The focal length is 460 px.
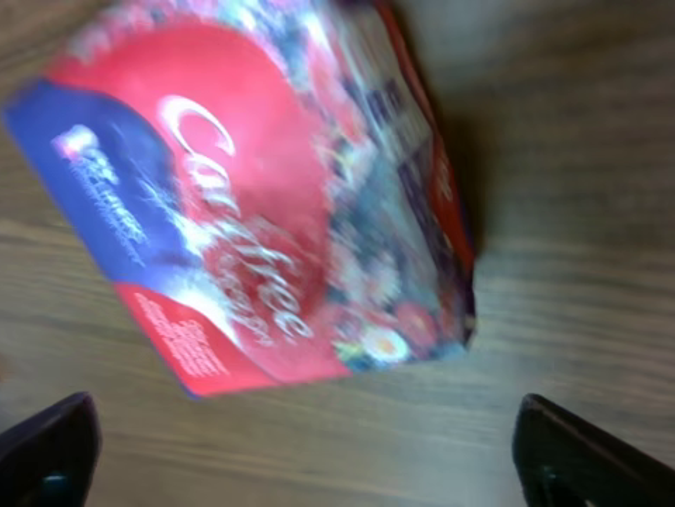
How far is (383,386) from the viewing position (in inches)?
8.63

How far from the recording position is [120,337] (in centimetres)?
26.9

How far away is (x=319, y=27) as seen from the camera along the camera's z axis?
9.8 centimetres

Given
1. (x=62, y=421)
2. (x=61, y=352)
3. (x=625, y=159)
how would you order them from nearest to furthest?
(x=62, y=421)
(x=625, y=159)
(x=61, y=352)

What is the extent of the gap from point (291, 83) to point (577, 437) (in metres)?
0.089

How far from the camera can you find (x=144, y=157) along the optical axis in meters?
0.120

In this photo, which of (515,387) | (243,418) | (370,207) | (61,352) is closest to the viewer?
(370,207)

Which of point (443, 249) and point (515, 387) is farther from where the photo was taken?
point (515, 387)

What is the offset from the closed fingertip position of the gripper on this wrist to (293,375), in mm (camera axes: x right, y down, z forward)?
(-7, 5, 52)

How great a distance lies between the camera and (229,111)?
10.9cm

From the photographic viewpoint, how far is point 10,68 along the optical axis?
195 mm

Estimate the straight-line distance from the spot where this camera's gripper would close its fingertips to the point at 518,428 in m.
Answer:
0.045

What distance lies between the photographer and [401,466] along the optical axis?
244 millimetres

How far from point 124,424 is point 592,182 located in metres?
0.326

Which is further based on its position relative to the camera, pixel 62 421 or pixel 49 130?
pixel 49 130

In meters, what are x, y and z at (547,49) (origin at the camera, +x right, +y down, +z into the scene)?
(0.060, -0.058, 0.134)

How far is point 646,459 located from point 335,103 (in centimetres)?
8.6

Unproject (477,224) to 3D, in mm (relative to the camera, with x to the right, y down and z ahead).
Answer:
(49, -10, 166)

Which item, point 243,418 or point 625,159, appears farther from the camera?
point 243,418

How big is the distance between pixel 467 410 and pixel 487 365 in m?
0.029

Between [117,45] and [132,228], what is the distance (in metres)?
0.051

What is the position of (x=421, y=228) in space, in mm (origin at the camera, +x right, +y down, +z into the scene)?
(21, -6, 119)

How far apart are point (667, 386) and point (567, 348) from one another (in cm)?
3.6

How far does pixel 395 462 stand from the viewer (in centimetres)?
24.4

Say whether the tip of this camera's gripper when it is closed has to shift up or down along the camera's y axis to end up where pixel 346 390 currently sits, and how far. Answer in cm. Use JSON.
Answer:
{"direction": "down", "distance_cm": 3.4}

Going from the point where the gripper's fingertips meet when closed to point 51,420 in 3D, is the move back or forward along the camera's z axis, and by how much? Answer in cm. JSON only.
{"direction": "back", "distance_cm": 1.9}

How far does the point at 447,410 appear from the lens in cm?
21.4
